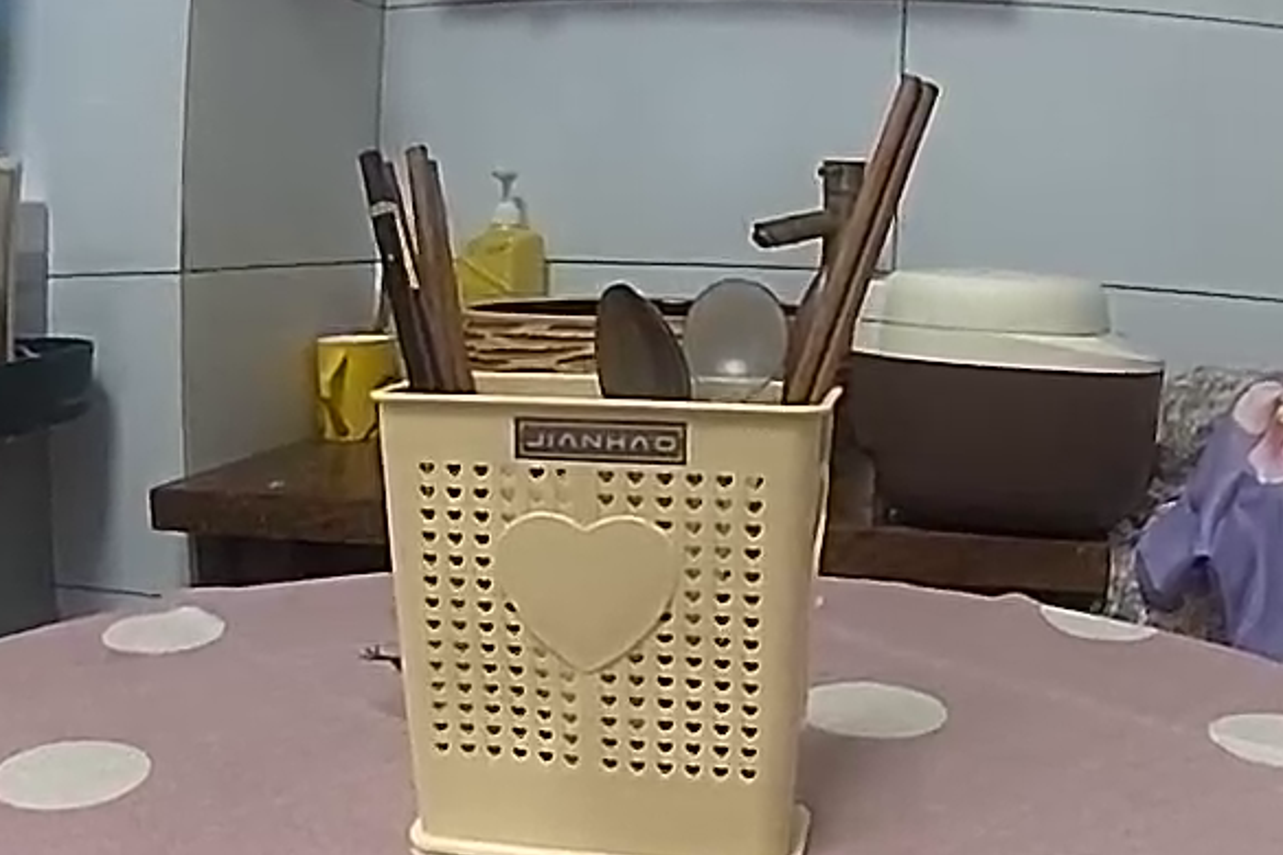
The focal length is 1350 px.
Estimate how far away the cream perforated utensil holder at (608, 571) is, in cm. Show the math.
Actual size: about 13.2 cm
Opposite edges: (399, 625), (808, 643)
Apparent size = sqrt((808 - 399)^2 + (643 - 625)^2) = 409 px
Distance from the camera = focal length * actual size / apparent size = 1350 * 13.2 / 409 = 43.6 cm
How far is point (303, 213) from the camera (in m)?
1.297
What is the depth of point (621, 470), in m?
0.398
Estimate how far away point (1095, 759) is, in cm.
54.4
